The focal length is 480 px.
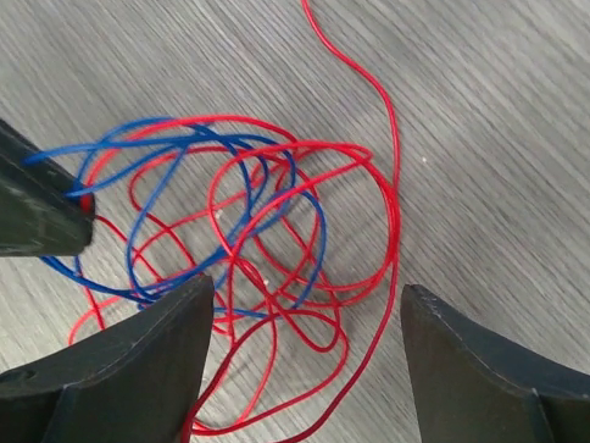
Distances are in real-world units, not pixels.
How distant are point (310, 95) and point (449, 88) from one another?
0.05m

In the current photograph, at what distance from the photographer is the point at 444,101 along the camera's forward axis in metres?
0.17

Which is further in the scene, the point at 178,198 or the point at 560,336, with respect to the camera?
the point at 178,198

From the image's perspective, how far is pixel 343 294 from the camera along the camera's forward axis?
0.18 metres

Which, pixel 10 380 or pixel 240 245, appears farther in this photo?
pixel 240 245

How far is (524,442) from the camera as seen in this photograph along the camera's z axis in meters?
0.06

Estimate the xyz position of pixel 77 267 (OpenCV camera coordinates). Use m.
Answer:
(-0.098, 0.021, 0.219)

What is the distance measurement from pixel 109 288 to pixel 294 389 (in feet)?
0.29

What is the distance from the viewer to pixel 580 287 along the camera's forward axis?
157 mm

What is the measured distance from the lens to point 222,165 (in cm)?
20.0

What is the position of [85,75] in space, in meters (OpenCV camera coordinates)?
(-0.096, -0.067, 0.223)

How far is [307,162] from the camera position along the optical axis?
189mm

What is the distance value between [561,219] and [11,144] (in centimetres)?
17.2

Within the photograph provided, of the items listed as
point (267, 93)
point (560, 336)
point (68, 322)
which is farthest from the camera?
point (68, 322)

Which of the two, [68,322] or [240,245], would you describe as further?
[68,322]

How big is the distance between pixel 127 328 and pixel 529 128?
14.4 centimetres

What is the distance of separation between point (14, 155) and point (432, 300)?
0.12 meters

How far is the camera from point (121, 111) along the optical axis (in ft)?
0.71

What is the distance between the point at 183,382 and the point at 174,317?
0.02m

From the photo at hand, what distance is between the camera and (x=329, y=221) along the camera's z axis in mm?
185

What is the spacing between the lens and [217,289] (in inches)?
7.85

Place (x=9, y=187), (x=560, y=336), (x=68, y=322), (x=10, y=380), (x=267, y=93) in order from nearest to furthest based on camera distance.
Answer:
(x=10, y=380), (x=9, y=187), (x=560, y=336), (x=267, y=93), (x=68, y=322)

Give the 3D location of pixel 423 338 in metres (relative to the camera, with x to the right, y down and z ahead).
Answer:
(0.032, 0.030, 0.118)
